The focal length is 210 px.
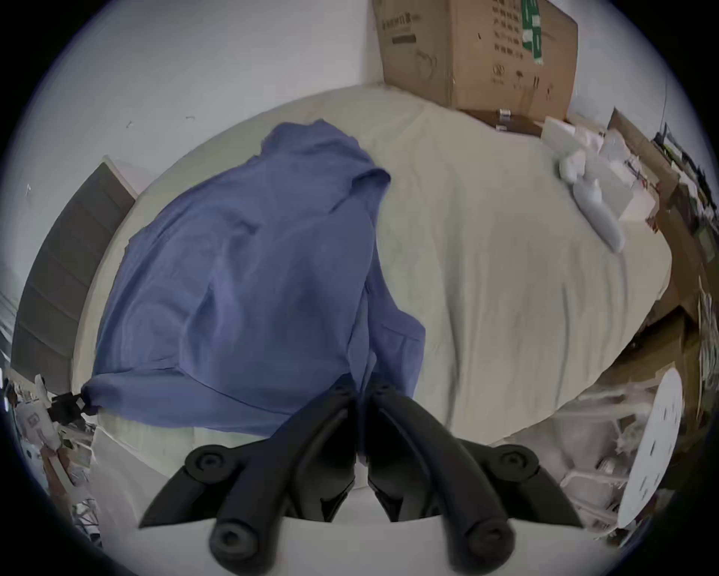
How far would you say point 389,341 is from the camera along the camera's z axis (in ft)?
0.496

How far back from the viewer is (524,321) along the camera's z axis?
5.49 inches

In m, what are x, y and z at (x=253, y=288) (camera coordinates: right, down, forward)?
(-0.104, 0.000, 0.192)

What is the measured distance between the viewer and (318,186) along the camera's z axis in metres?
0.248

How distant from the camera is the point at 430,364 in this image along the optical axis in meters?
0.140

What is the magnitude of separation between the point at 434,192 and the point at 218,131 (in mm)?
1089

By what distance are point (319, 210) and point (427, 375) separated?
0.650 ft

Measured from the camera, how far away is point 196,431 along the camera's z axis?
132 mm

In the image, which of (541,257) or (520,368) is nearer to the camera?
(520,368)

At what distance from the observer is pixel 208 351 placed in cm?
16.8

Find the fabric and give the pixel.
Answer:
[363, 384]

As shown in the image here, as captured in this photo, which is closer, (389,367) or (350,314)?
(389,367)

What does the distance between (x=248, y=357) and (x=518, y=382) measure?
8.53 inches

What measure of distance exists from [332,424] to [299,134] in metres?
0.456

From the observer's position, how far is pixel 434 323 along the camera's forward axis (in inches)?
6.01

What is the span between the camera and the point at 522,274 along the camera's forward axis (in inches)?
6.22

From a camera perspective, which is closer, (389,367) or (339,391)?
(339,391)

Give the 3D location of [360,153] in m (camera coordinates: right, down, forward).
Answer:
(0.002, -0.190, 0.262)
